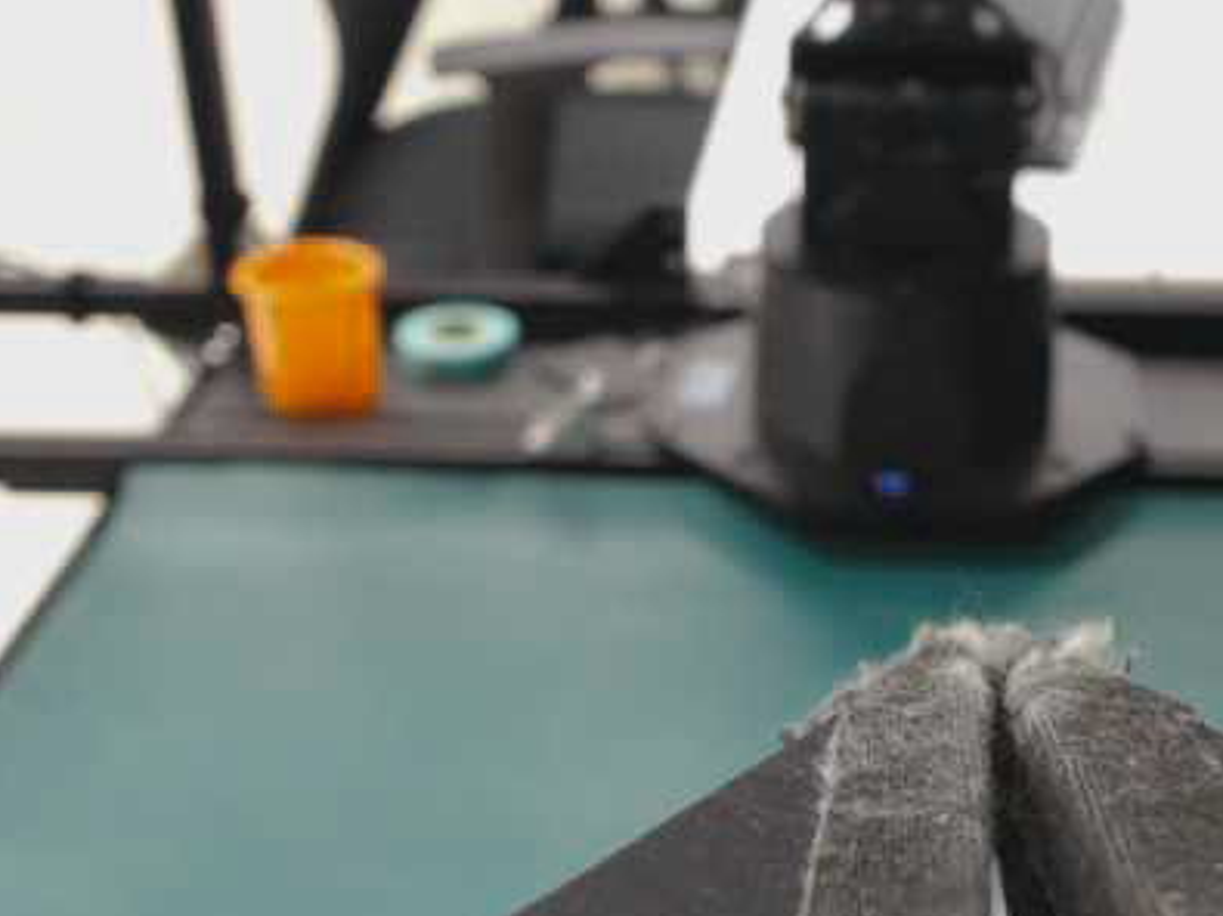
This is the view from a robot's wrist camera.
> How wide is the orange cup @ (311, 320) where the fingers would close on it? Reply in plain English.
It's about 55 mm across.
